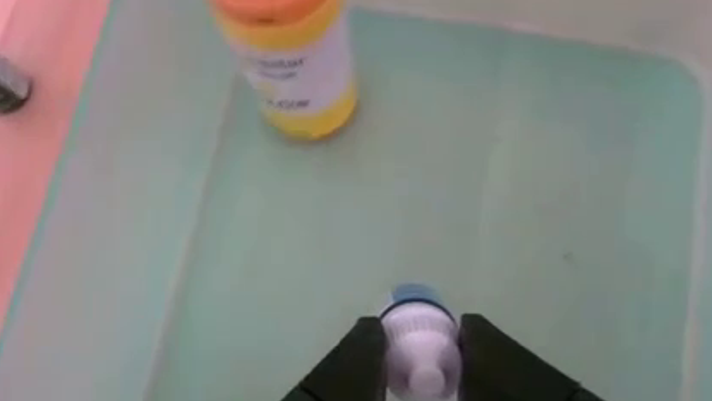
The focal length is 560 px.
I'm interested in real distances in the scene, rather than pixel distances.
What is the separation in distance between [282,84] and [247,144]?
4.5 cm

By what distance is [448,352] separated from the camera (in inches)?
3.77

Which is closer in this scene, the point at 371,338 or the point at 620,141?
the point at 371,338

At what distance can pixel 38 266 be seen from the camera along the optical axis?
192mm

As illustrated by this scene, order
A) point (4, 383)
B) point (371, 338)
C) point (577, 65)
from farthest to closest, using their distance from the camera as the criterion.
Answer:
1. point (577, 65)
2. point (4, 383)
3. point (371, 338)

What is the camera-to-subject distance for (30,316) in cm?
18.7

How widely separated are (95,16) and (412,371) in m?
0.195

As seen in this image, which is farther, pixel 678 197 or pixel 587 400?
pixel 678 197

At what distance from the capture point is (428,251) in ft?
0.610

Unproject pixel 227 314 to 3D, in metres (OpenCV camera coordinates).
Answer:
(-0.043, 0.038, 0.183)

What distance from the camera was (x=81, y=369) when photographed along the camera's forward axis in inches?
7.09

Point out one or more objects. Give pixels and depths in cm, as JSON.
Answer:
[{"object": "blue food coloring bottle", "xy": [417, 341], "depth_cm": 9.7}, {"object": "green tray", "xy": [592, 192], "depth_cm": 18.9}]

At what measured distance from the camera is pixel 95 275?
19.0 centimetres

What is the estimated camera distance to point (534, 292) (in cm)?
18.0

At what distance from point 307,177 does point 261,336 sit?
0.187 feet

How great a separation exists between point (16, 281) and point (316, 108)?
0.119m

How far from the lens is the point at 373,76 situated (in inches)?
8.15

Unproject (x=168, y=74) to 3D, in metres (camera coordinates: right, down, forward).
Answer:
(-0.069, -0.046, 0.212)
